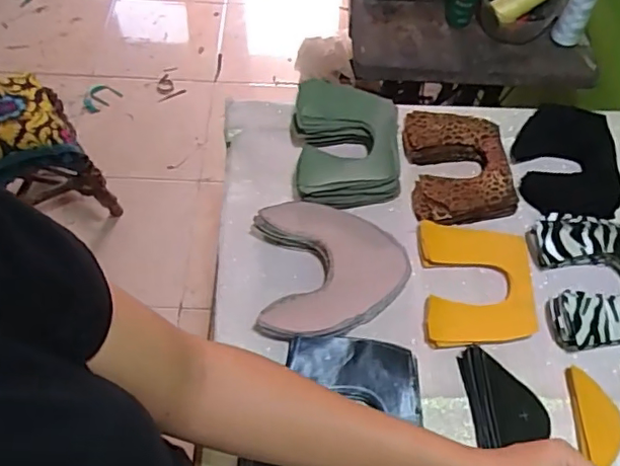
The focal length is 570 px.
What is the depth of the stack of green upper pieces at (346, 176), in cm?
74.5
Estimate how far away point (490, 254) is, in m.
0.645
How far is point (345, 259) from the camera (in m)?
0.634
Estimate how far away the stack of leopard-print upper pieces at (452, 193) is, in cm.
75.2
